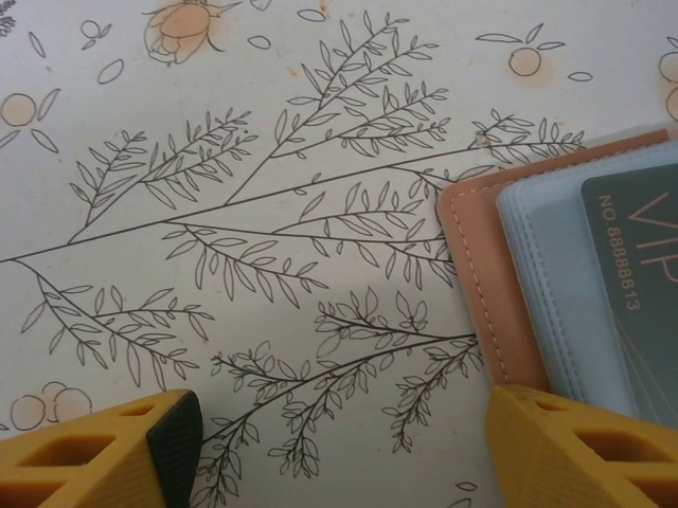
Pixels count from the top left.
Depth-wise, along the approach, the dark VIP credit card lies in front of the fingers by 1.8 centimetres.
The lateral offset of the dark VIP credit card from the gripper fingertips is 6.3 centimetres right.
